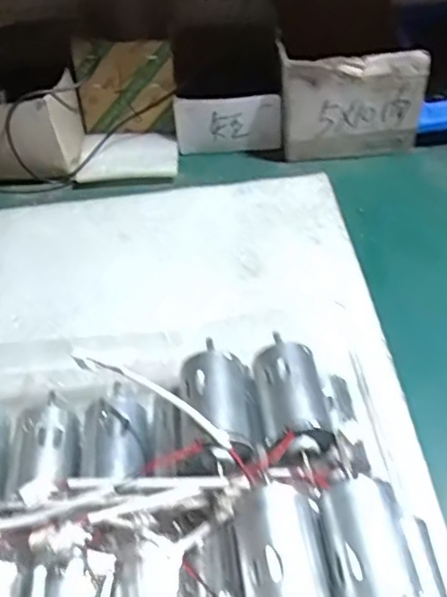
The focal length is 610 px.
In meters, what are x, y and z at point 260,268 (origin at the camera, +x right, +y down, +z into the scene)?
(0.034, -0.027, 0.548)

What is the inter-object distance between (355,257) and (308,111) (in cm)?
16.1

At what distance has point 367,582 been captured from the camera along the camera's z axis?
0.288 m

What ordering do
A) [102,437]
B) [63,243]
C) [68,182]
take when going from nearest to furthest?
[102,437] → [63,243] → [68,182]

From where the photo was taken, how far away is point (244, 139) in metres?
0.660

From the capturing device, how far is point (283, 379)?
1.218 feet

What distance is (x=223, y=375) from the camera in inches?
15.09

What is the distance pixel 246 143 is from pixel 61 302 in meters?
0.273

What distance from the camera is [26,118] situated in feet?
1.954

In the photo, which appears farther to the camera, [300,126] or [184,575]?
[300,126]

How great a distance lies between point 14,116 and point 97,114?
9.3 cm

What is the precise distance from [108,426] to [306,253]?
0.811 feet

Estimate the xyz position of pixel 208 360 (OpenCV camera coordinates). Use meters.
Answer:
(-0.010, 0.040, 0.388)

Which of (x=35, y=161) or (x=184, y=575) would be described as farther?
(x=35, y=161)

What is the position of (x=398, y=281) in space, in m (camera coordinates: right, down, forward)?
(0.155, -0.015, 0.534)

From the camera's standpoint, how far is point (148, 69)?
2.011 ft

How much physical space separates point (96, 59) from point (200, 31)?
0.182m

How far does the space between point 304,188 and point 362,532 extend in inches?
14.89

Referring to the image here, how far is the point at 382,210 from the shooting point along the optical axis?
1.916ft

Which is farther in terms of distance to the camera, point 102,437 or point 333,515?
point 102,437

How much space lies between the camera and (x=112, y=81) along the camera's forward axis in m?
0.627

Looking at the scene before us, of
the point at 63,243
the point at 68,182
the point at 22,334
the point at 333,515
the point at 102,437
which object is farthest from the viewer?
the point at 68,182

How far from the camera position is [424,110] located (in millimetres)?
619
